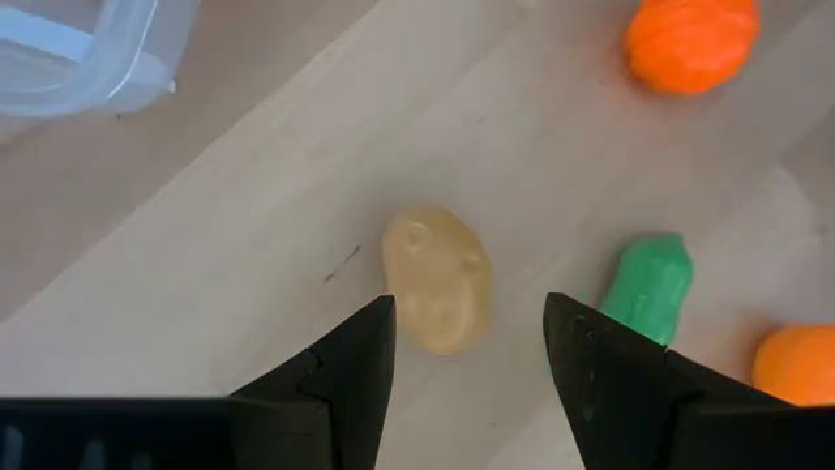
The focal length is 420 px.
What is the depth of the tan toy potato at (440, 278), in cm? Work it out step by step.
Real span: about 5.7 cm
Edge pixels: (415, 207), (464, 346)
Span in the image = sqrt((464 - 415)^2 + (346 - 207)^2) = 147 px
Distance = focal length * real span / span in the image = 420 * 5.7 / 147 = 16.3 cm
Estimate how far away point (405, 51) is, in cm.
18.4
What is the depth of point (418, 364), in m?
0.19
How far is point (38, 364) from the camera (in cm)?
16.3
